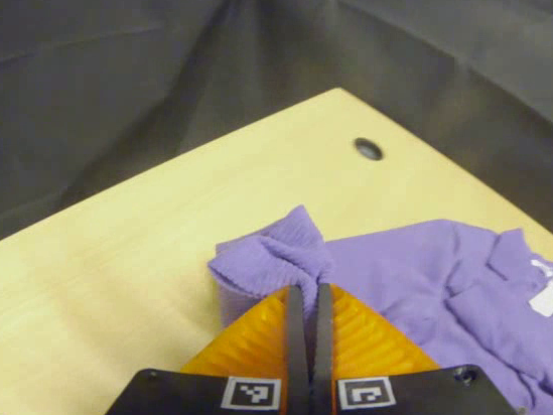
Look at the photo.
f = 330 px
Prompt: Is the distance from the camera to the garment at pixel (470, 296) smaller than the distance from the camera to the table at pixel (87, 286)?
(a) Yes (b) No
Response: b

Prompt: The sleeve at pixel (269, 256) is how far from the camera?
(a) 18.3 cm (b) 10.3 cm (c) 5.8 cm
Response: a

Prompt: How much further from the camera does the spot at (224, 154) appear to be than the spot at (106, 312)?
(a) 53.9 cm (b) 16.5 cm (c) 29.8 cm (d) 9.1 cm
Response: b

